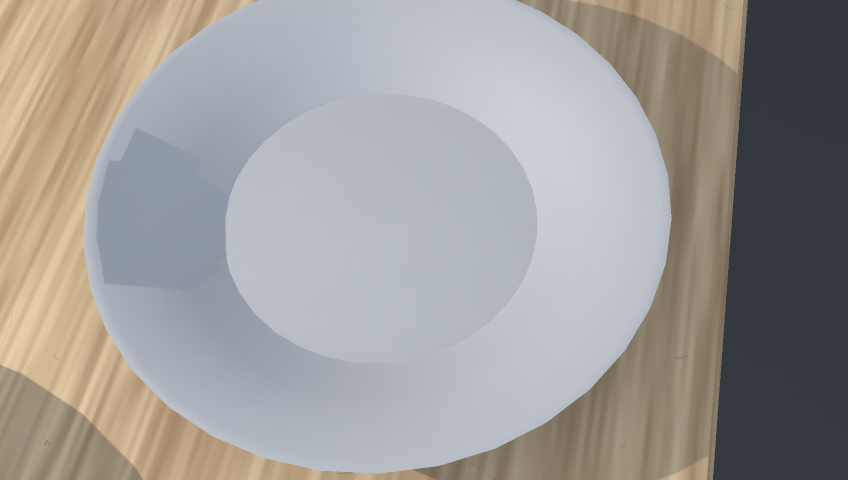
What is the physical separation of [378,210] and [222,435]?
0.294 feet

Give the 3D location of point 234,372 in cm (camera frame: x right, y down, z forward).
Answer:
(-5.3, 3.7, 28.0)

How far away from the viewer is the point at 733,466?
1045mm

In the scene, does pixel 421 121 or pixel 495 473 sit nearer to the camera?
pixel 495 473

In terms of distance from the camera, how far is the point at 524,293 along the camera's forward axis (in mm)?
298

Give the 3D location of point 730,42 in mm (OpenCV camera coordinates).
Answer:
(107, -69, 352)

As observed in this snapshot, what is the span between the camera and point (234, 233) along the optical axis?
12.31 inches

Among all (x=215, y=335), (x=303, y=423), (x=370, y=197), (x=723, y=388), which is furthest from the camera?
(x=723, y=388)

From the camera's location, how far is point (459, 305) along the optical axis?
0.298m

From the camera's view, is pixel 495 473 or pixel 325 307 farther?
pixel 325 307

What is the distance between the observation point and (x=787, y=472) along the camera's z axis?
3.413 ft

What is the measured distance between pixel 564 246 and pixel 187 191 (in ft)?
0.389

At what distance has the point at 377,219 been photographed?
314 mm

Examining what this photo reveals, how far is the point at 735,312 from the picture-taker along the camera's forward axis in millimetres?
1133

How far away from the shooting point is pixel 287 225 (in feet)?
1.029

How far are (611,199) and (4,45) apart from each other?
22.2 cm

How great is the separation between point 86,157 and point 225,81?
0.053 meters

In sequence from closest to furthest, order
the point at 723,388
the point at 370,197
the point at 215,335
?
the point at 215,335
the point at 370,197
the point at 723,388

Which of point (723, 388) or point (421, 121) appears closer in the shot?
point (421, 121)

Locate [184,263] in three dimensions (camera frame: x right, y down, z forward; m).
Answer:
(-0.072, 0.007, 0.301)

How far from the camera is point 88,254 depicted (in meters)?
0.290

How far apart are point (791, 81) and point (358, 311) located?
1.137 metres

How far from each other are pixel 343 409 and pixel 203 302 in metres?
0.056
